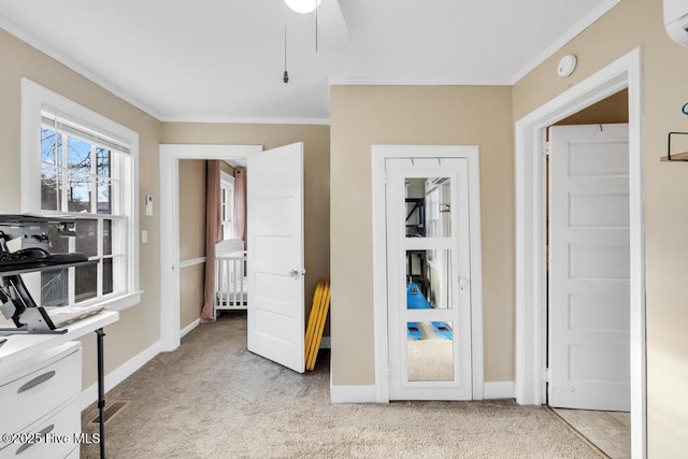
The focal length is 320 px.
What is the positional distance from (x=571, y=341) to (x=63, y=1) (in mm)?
3689

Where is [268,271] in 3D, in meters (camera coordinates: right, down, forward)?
(-0.75, 0.41, 3.16)

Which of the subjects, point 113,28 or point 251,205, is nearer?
point 113,28

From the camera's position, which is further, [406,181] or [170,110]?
[170,110]

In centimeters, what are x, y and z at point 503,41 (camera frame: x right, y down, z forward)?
(102, -120, 204)

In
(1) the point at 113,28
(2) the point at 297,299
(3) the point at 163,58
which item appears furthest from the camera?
(2) the point at 297,299

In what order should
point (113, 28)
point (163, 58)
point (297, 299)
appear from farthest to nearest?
point (297, 299), point (163, 58), point (113, 28)

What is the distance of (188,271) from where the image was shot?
405 centimetres

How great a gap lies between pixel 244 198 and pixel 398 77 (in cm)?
422

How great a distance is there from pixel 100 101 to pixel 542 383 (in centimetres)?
404

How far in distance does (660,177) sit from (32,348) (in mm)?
2730

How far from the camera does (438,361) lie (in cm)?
248

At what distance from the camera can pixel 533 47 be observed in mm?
2113

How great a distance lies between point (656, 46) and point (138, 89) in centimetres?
341

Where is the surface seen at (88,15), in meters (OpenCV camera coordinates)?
(-1.39, -1.17, 1.75)

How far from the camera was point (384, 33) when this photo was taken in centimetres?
193

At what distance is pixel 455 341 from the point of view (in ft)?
8.13

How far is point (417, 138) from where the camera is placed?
8.14ft

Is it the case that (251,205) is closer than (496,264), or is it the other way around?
(496,264)

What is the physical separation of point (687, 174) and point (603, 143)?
1142 millimetres

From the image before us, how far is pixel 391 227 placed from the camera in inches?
97.0

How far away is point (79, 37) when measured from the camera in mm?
1958

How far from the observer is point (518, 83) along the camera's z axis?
2430 millimetres
